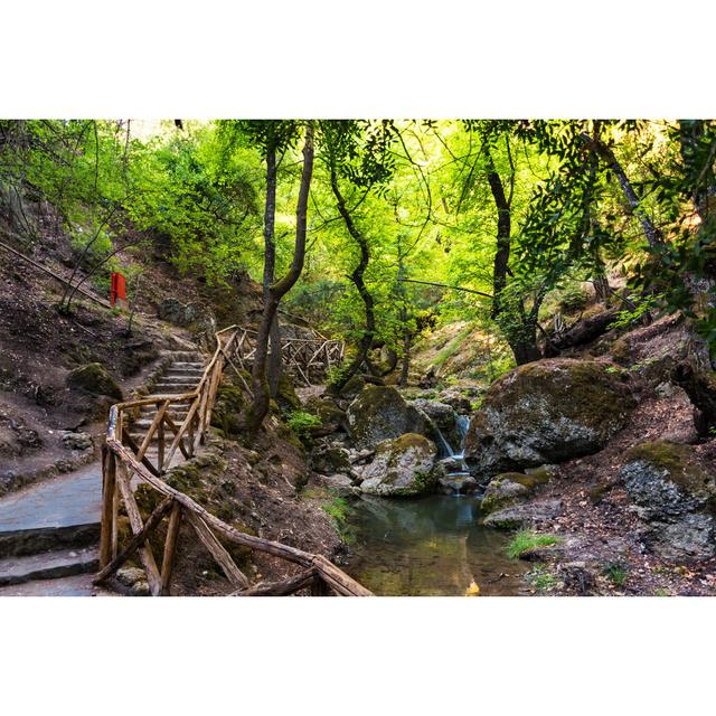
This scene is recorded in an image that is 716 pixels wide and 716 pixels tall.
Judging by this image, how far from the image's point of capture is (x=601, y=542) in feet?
15.1

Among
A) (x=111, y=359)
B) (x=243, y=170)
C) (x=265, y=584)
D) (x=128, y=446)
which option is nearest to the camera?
(x=265, y=584)

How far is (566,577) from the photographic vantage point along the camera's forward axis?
163 inches

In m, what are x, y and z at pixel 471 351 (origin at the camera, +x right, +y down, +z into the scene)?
(3.28, -0.18, 13.96)

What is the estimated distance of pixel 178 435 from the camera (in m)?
4.65

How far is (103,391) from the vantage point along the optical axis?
6.10 metres

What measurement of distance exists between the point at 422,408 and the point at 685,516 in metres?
5.75

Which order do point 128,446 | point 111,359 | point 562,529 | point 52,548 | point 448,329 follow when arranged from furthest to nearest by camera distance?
point 448,329
point 111,359
point 562,529
point 128,446
point 52,548

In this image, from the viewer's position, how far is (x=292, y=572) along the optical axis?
4348mm

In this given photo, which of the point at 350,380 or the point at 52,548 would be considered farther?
the point at 350,380

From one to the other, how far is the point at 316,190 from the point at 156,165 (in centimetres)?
307

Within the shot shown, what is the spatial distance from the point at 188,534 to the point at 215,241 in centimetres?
741

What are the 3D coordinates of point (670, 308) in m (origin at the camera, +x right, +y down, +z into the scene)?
(1.43, -0.23, 2.21)

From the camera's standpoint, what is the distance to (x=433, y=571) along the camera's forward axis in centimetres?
481

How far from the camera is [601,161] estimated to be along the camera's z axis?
3449mm

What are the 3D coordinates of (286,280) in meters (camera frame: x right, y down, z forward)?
(-0.86, -0.94, 5.86)

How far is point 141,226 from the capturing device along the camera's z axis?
7.83 m

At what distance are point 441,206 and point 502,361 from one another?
389 cm

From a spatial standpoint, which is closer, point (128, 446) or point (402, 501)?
point (128, 446)

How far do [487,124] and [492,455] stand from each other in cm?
473

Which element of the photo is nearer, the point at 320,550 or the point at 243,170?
the point at 320,550

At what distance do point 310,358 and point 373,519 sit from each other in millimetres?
7556

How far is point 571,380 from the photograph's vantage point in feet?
21.6
